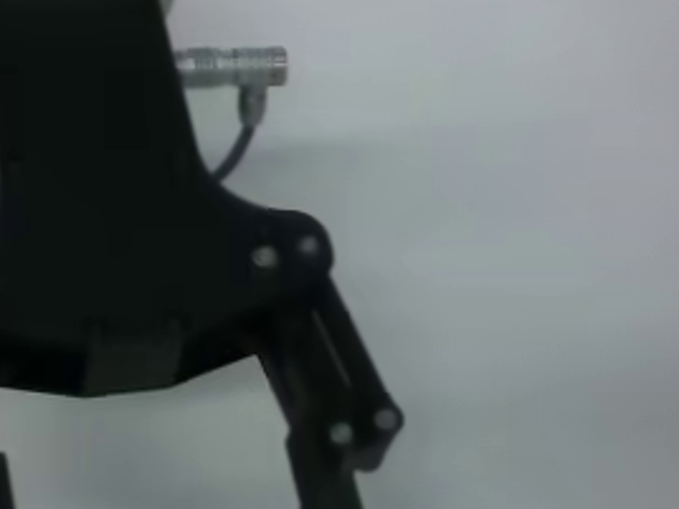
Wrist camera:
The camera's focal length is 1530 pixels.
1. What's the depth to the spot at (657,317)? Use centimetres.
around 43.6 cm
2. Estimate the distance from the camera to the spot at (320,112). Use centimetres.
around 50.7 cm
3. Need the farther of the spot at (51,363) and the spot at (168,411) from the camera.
the spot at (168,411)
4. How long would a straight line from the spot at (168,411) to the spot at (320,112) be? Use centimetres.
around 12.9 cm
